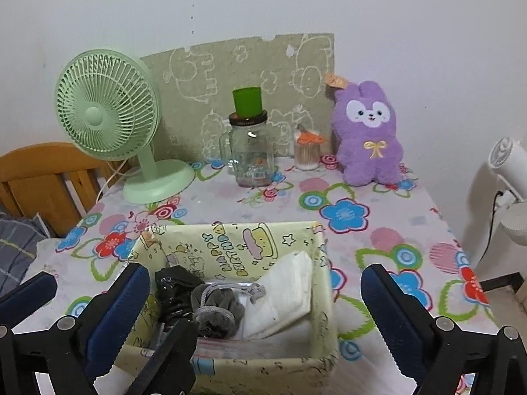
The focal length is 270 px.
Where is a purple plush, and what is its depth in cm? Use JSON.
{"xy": [369, 153], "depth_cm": 46.3}
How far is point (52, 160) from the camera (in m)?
0.688
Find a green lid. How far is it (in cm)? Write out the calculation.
Location: (248, 99)
Opposite edges: (234, 104), (261, 101)
Span in pixels = √((261 - 234)² + (104 - 101)²) = 27 px
Real span ≈ 4.7 cm
Distance from the camera = focal length · real span / span in pixels = 270 · 4.7 / 27 = 47.0 cm
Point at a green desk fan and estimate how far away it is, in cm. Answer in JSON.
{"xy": [109, 107], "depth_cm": 37.8}
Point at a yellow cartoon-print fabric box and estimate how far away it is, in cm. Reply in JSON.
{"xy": [218, 251], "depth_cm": 28.9}
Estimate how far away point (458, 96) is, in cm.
49.5
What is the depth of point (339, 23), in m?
0.466
